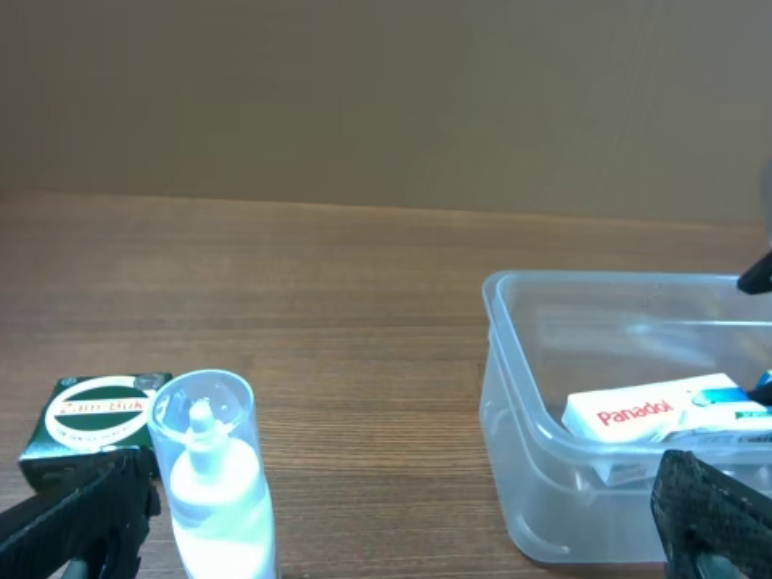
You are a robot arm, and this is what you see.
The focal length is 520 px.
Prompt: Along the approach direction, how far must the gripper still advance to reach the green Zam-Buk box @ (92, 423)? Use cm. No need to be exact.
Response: 15 centimetres in the pointing direction.

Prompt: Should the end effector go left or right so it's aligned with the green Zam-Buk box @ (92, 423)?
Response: Left, that's it.

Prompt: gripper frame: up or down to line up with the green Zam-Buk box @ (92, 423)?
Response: Move down.

